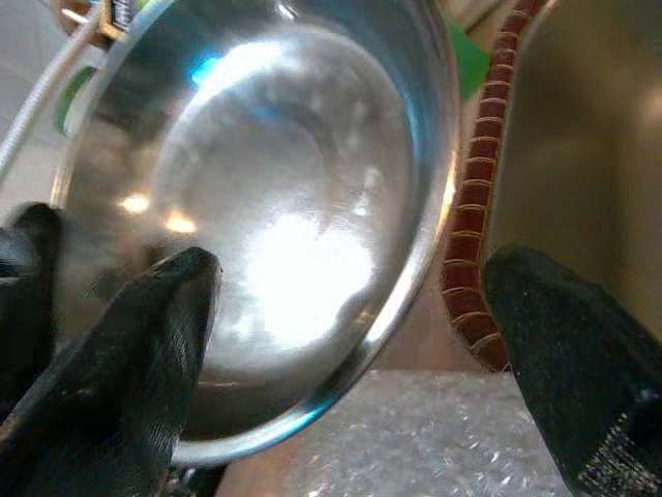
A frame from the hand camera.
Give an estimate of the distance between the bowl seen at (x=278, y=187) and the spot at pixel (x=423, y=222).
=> Around 78 mm, point to point.
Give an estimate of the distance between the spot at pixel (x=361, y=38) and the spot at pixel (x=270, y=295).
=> Around 92 mm, point to point.
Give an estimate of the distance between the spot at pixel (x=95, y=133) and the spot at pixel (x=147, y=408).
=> Around 159 mm, point to point.
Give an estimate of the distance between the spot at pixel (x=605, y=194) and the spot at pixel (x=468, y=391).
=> Around 228 mm, point to point.
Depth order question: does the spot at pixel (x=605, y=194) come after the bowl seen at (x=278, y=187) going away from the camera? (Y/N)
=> Y.
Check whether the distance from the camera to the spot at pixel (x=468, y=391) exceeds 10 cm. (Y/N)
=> Y.
